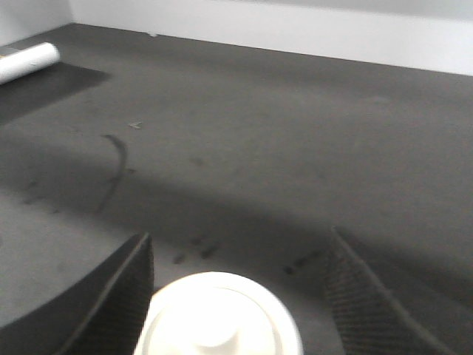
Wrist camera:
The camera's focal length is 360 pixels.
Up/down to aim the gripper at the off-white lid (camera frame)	down
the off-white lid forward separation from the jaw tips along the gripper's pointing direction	4 cm
